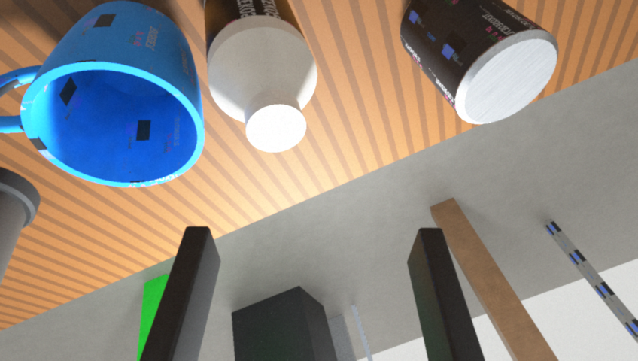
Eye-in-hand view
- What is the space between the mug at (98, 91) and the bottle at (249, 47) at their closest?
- 0.014 meters
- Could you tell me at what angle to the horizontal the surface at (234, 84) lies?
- 57°
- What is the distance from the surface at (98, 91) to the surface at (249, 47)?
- 0.164 meters
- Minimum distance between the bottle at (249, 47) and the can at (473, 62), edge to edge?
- 0.101 meters
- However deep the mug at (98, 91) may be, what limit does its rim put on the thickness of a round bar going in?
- 0.086 meters
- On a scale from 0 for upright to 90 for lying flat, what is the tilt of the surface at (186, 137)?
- 2°
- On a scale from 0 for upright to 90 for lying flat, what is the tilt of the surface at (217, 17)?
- 0°
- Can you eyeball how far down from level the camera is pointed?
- 40°
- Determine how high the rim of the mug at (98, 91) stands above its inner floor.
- 0.094 meters
